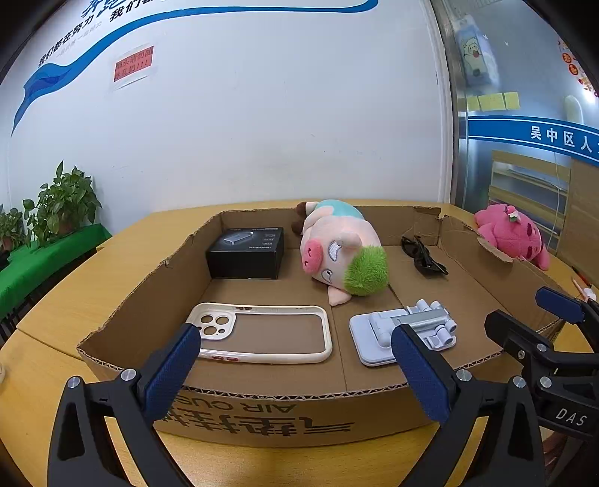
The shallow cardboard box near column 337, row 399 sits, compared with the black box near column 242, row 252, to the right in the photo.
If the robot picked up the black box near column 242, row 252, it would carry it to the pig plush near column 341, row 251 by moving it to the right in the frame.
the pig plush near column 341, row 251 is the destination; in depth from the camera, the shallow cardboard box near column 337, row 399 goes farther
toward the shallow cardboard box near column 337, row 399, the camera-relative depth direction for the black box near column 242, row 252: closer
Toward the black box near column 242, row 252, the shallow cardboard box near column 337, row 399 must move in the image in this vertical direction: up.
